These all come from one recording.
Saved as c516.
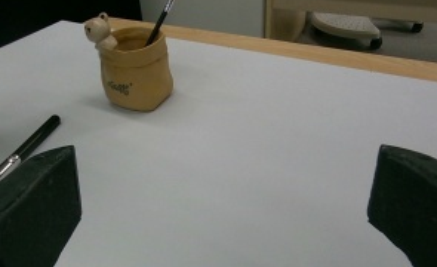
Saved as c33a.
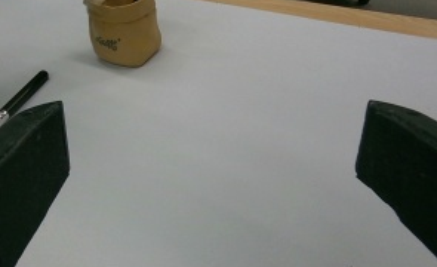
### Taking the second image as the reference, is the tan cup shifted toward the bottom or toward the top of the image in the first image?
toward the bottom

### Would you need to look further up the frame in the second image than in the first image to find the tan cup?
yes

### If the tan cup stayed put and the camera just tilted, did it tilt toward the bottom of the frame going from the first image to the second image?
yes

